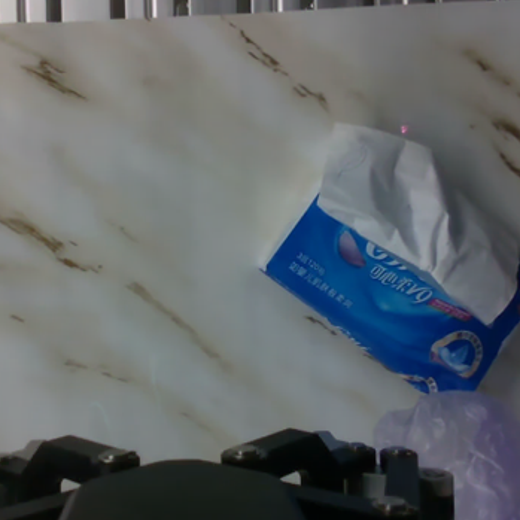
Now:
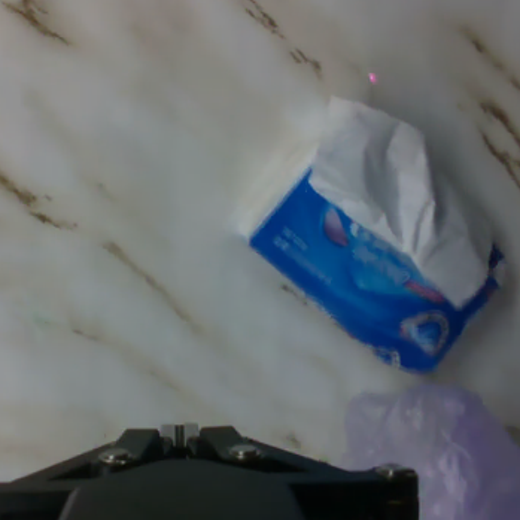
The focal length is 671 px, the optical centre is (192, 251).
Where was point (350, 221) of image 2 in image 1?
[365, 240]
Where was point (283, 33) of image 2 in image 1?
[285, 70]
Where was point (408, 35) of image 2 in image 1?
[411, 62]
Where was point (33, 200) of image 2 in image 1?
[59, 246]
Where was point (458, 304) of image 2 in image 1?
[488, 321]
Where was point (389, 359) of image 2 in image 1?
[426, 388]
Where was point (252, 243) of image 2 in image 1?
[268, 271]
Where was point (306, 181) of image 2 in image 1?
[314, 204]
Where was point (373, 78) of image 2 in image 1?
[379, 105]
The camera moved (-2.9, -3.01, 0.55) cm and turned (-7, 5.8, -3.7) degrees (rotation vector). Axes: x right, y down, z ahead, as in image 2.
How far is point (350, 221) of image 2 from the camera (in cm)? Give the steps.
Match in image 1: (365, 240)
Lens distortion: small
Without the rotation = (365, 240) rotated by (7, -5.8, 3.7) degrees = (298, 167)
Shift in y = 167 - 221 = -54 px
Pixels from centre = 167 - 251 = -84 px
Depth = (focal length · move down - pixels from centre · move ahead) / shift = (671 · (-3.01) - (-84) · 0.55) / (-54) = (-2019.71 - (-46.2)) / (-54) = -1973.51 / (-54) = 36.5 cm
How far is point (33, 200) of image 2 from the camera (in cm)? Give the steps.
Match in image 1: (59, 246)
Lens distortion: small
Without the rotation = (59, 246) rotated by (7, -5.8, 3.7) degrees = (-12, 151)
Shift in y = 151 - 200 = -49 px
Pixels from centre = 151 - 251 = -100 px
Depth = (focal length · move down - pixels from centre · move ahead) / shift = (671 · (-3.01) - (-100) · 0.55) / (-49) = (-2019.71 - (-55)) / (-49) = -1964.71 / (-49) = 40.1 cm
